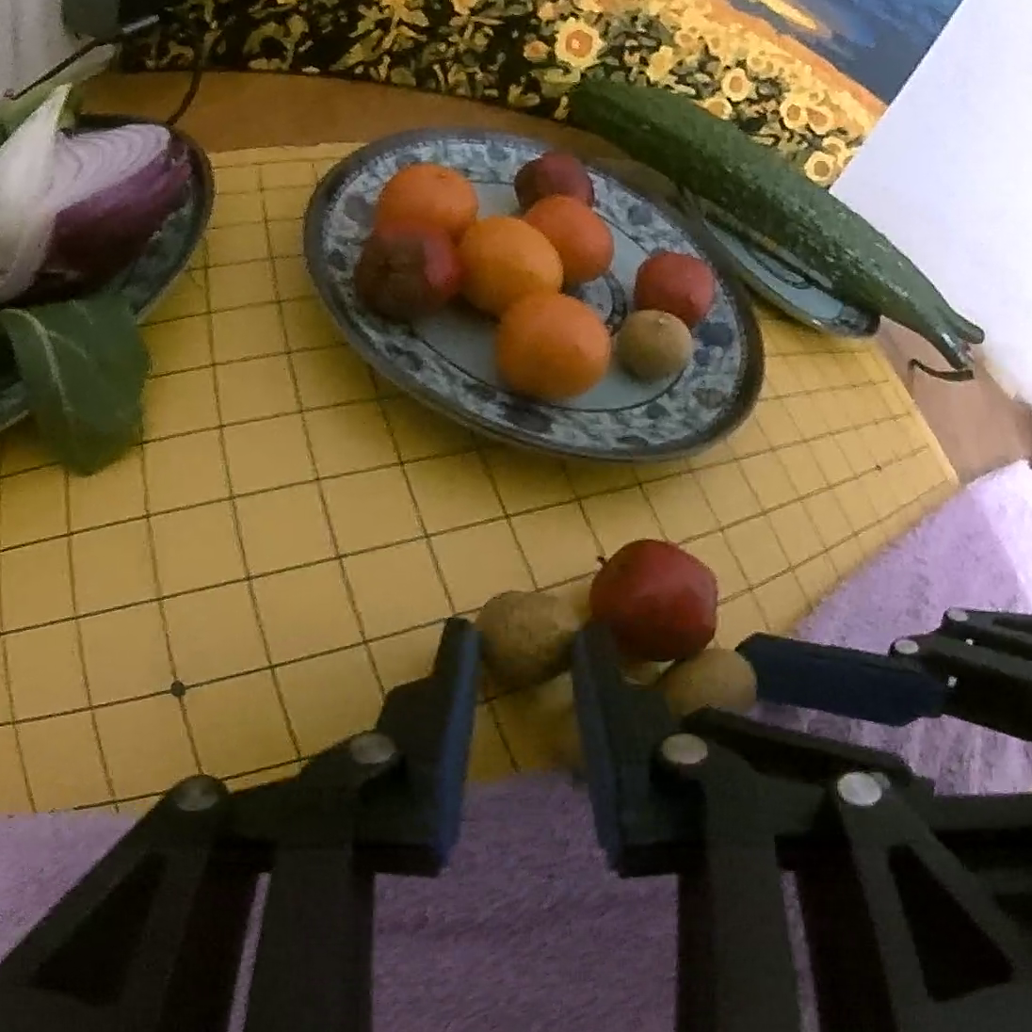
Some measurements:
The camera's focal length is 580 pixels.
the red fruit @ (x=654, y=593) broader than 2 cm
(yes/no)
yes
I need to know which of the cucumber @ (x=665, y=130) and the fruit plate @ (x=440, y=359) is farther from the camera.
the cucumber
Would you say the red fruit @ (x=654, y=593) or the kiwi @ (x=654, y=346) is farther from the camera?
the kiwi
